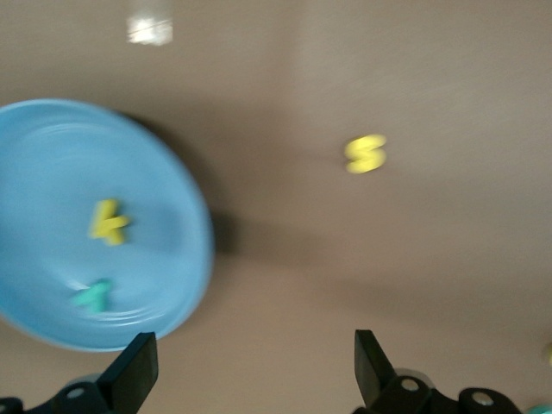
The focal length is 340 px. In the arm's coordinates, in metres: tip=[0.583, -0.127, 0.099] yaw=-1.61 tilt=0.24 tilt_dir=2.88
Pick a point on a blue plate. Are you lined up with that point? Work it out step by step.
Blue plate: at (72, 155)
Where the gripper would land: (272, 246)
Offset right in the picture ≈ -0.147 m
Offset up in the picture ≈ 0.075 m
Picture right, in the arm's axes = (cos(yaw), sin(yaw)) = (cos(-1.61), sin(-1.61)) = (-0.039, -0.999)
Picture up, in the arm's axes = (-sin(yaw), cos(yaw)) = (0.999, -0.039)
Move = offset right × picture right + offset up × picture up = -0.147 × (-0.039, -0.999) + 0.075 × (0.999, -0.039) = (0.081, 0.144) m
New position = tip + move = (0.583, -0.127) + (0.081, 0.144) = (0.664, 0.017) m
Distance to move = √(0.081² + 0.144²) = 0.165 m
Lined up (within 0.02 m)? 0.165 ≥ 0.02, so no
